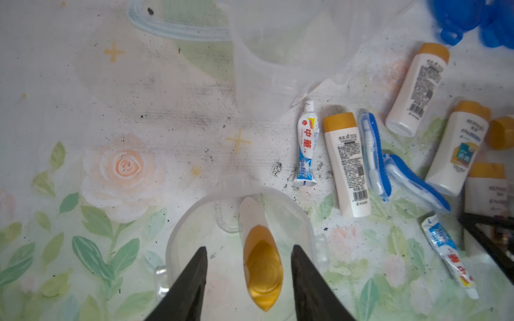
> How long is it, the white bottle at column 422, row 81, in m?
0.122m
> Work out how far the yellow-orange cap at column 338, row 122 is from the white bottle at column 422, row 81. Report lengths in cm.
12.0cm
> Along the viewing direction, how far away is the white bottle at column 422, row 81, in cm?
22.6cm
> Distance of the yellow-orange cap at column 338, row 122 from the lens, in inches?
8.6in
